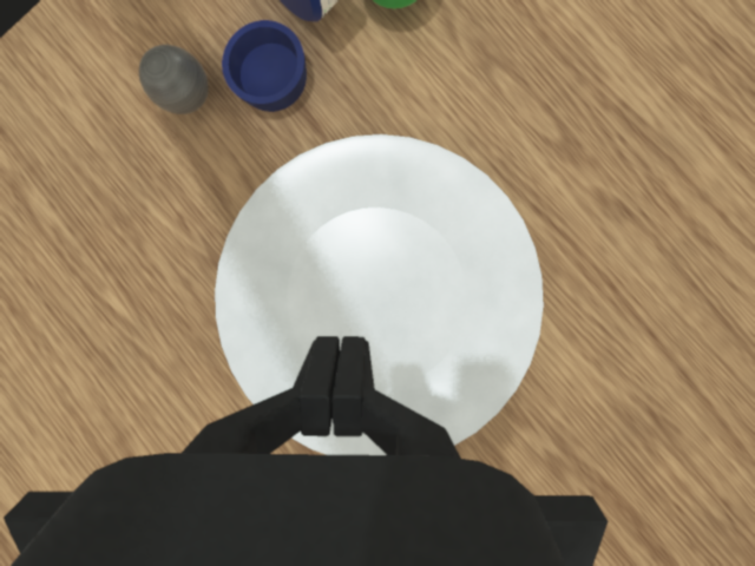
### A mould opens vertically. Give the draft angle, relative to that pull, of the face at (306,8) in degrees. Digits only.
0

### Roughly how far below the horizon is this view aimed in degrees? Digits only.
86

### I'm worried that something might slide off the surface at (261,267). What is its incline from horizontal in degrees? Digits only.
12

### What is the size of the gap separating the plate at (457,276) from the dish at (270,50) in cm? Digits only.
4.0

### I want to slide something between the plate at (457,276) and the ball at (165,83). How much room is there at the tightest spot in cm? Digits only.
7.2

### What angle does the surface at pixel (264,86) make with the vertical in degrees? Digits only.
90

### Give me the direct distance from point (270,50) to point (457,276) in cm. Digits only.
21.3

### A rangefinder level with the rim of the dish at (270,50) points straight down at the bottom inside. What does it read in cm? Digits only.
1.4

